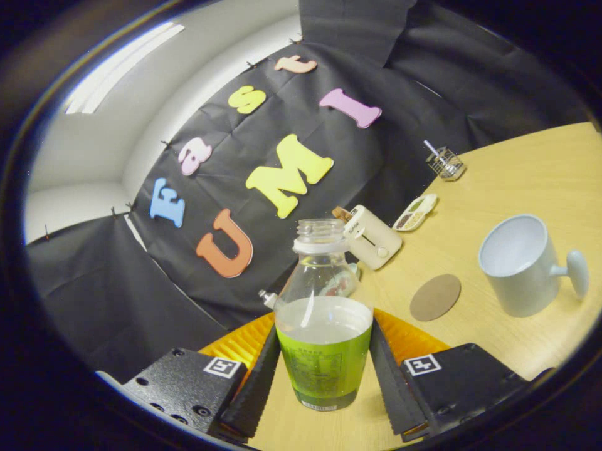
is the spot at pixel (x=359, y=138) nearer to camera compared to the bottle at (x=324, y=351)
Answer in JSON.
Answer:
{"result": false}
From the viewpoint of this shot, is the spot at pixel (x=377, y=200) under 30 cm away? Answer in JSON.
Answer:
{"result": false}
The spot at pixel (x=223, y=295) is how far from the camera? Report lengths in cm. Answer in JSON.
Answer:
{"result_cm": 95}
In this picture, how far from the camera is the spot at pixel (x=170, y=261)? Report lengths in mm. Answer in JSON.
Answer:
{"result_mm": 1008}
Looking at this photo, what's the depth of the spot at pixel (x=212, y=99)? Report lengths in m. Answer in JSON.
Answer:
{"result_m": 0.95}
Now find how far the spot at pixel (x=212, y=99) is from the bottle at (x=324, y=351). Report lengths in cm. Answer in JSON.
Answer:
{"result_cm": 145}
